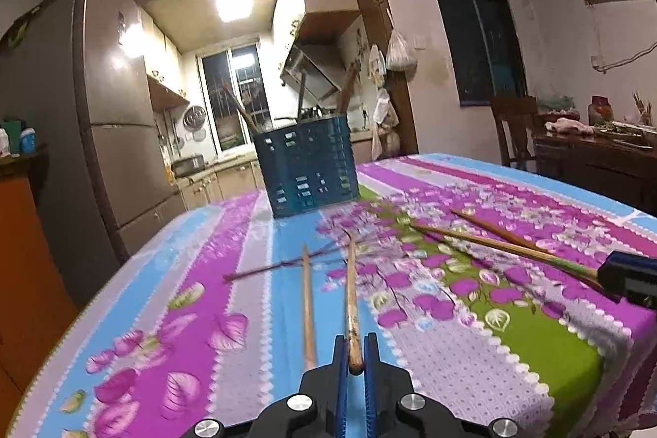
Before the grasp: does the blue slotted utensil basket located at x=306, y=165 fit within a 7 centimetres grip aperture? No.
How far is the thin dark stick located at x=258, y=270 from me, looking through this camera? ~31 centimetres.
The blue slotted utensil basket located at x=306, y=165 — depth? ~44 centimetres.
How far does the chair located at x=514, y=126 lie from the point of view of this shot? ~173 centimetres.
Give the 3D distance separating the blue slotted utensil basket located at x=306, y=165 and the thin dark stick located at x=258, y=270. ~21 centimetres.
